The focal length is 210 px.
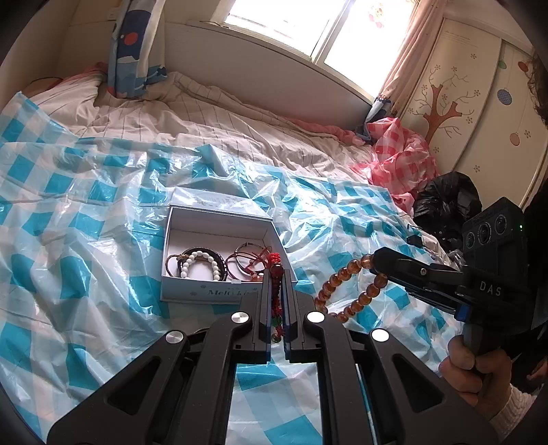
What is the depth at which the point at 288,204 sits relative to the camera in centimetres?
52.3

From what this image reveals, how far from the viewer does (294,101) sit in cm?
103.9

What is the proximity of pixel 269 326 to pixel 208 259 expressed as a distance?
241 millimetres

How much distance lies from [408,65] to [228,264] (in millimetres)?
1617

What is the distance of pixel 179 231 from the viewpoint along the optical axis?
328 millimetres

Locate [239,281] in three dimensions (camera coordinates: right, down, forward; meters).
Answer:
(-0.038, 0.070, 0.243)

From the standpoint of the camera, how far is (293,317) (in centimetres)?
8.0

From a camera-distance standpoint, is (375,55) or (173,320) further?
(375,55)

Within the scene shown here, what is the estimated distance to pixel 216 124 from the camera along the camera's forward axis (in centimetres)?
71.6

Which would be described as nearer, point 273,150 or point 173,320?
point 173,320

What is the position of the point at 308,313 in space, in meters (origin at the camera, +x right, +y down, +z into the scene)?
(0.015, 0.037, 0.081)

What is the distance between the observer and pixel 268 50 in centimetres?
79.6

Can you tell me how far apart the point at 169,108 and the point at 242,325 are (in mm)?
917

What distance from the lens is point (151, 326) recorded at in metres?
0.186

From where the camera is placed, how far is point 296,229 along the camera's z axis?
0.448 m

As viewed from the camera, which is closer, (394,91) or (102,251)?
(102,251)

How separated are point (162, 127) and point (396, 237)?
2.816 feet
